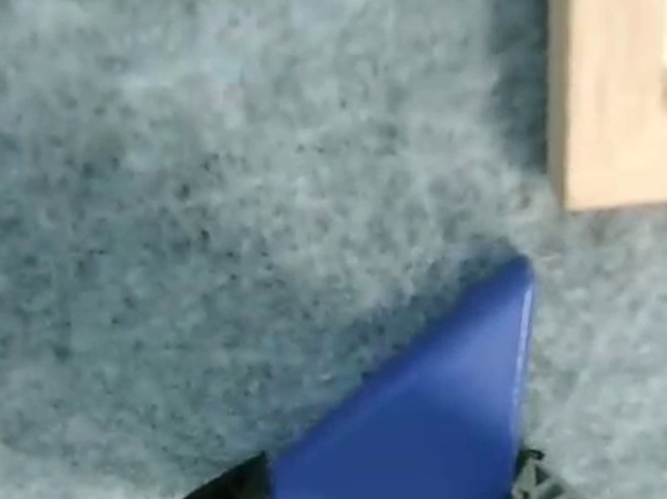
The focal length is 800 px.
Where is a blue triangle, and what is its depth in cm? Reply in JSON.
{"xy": [403, 475], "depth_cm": 11.2}
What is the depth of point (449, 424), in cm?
10.7
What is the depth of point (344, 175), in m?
0.096
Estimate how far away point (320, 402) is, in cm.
11.3
